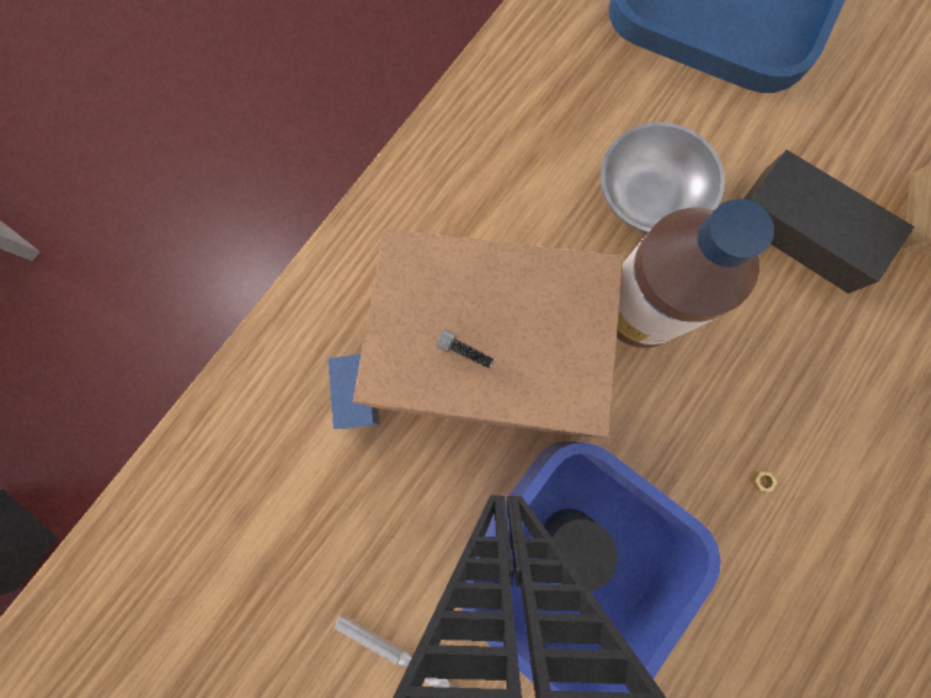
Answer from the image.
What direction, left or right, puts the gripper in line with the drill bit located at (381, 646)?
Hmm, left.
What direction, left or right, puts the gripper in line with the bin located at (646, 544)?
Hmm, right.
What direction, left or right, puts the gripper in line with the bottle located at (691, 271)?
Hmm, right.
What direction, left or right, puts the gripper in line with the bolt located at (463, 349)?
Hmm, left.
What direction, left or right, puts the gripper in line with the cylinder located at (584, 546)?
Hmm, right.
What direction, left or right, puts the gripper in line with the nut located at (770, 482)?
Hmm, right.
